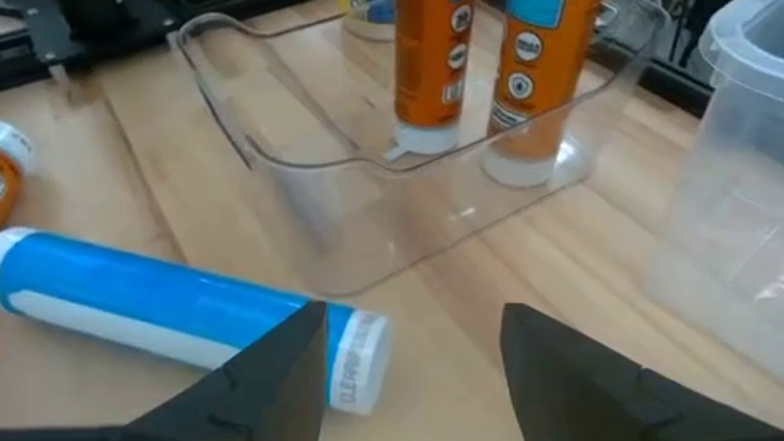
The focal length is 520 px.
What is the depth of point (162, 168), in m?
0.381
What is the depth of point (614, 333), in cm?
27.6
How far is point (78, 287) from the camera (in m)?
0.254
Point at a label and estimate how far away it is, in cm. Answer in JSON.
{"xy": [427, 45], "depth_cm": 31.5}
